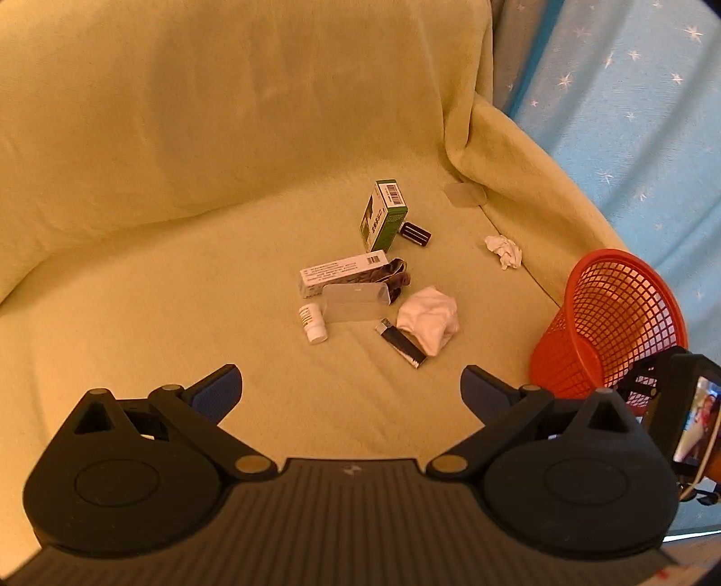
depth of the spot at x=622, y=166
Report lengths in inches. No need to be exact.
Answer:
18 inches.
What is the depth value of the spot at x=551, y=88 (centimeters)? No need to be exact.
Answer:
51 centimeters.
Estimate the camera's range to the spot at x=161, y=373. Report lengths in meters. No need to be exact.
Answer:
0.37 meters.
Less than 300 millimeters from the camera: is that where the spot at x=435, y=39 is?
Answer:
No.
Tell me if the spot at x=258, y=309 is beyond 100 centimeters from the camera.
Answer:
No.
